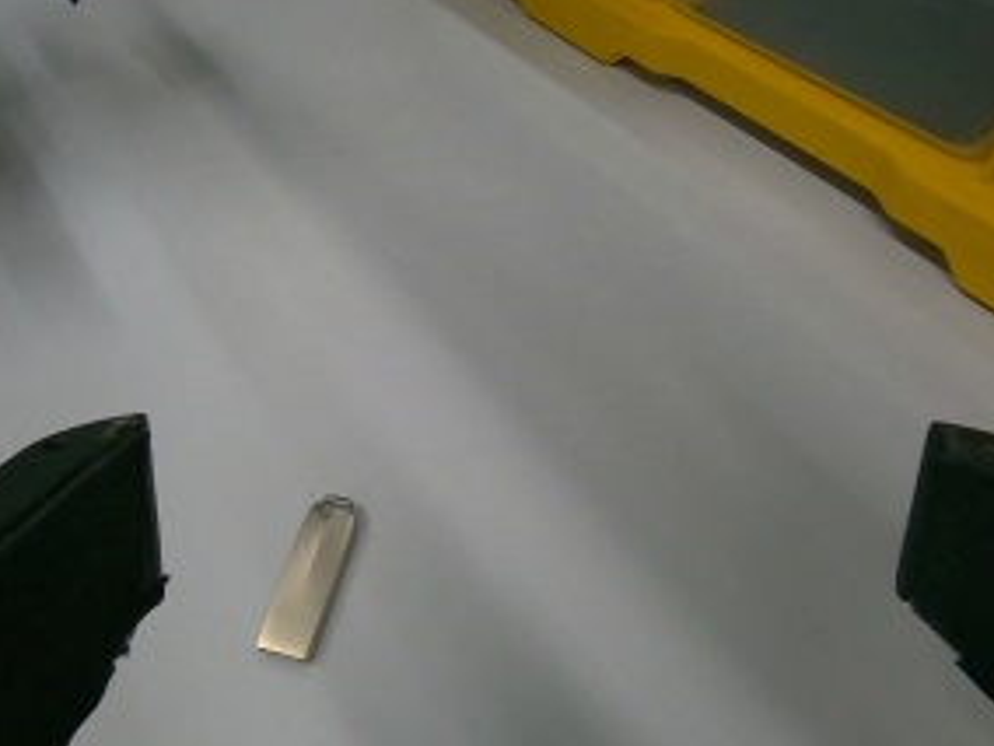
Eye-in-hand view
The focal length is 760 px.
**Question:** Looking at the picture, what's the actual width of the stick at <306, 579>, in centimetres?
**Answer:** Somewhere near 1.3 cm.

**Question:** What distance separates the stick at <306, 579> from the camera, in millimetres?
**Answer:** About 175 mm from the camera.

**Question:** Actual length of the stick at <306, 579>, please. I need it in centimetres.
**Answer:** close to 3.9 cm

